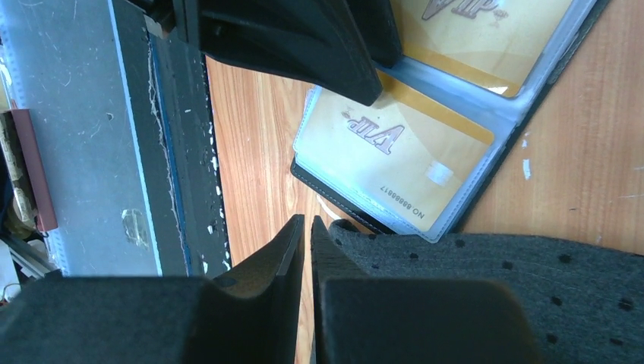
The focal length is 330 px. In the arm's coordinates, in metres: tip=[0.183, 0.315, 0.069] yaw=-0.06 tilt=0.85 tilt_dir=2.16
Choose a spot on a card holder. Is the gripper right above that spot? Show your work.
Card holder: pixel (437, 168)
Spot straight below the gripper: (351, 201)
Offset right in the image ≈ 0.046 m
Offset up in the image ≈ 0.024 m
Image right, in the arm's axes = (cos(yaw), sin(yaw)) = (cos(-0.06), sin(-0.06)) = (0.998, -0.060)
Image up, in the arm's axes = (-sin(yaw), cos(yaw)) = (0.060, 0.998)
Move = offset right × image right + offset up × image up = 0.046 × (0.998, -0.060) + 0.024 × (0.060, 0.998) = (0.047, 0.021) m
Target = tip + move = (0.183, 0.315) + (0.047, 0.021) = (0.230, 0.336) m
Distance to move = √(0.047² + 0.021²) = 0.051 m
Lined up (within 0.02 m)? 0.051 ≥ 0.02, so no
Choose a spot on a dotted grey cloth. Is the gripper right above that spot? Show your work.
Dotted grey cloth: pixel (576, 282)
Spot straight below the gripper: (351, 201)
Offset right in the image ≈ 0.103 m
Offset up in the image ≈ -0.018 m
Image right, in the arm's axes = (cos(yaw), sin(yaw)) = (cos(-0.06), sin(-0.06)) = (0.998, -0.060)
Image up, in the arm's axes = (-sin(yaw), cos(yaw)) = (0.060, 0.998)
Move = offset right × image right + offset up × image up = 0.103 × (0.998, -0.060) + (-0.018) × (0.060, 0.998) = (0.102, -0.024) m
Target = tip + move = (0.183, 0.315) + (0.102, -0.024) = (0.285, 0.291) m
Distance to move = √(0.102² + (-0.024)²) = 0.105 m
Lined up (within 0.02 m)? 0.105 ≥ 0.02, so no
